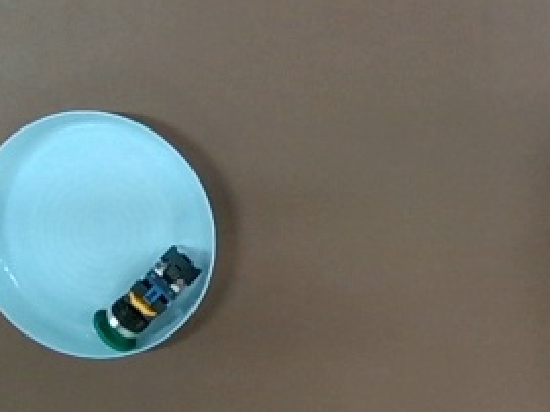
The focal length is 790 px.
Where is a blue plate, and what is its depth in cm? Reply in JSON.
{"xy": [84, 196], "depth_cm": 58.9}
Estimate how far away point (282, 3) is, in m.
0.565
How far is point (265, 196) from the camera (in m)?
0.583
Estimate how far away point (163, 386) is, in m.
0.607
